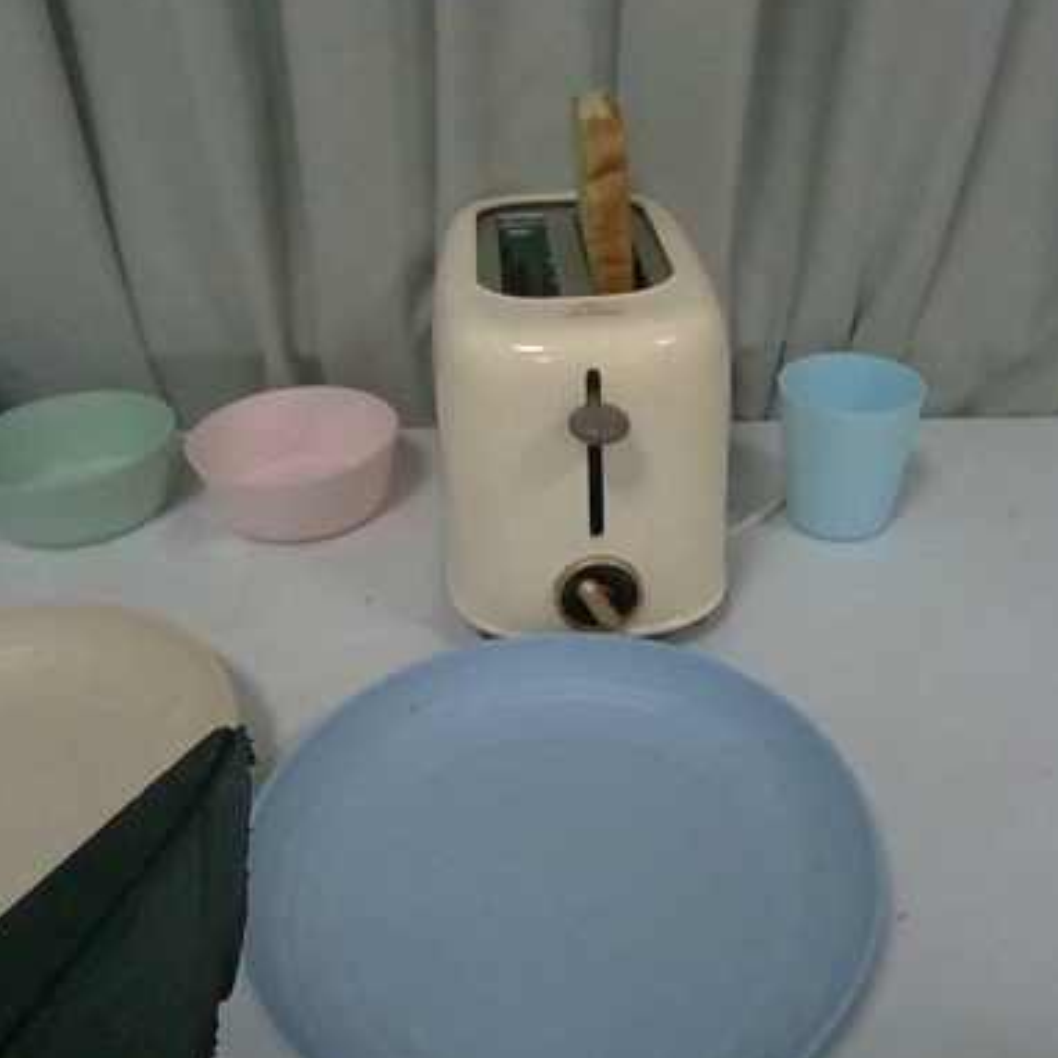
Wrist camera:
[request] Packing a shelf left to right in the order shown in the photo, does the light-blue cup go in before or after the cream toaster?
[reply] After.
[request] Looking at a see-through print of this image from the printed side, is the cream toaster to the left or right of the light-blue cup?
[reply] Left.
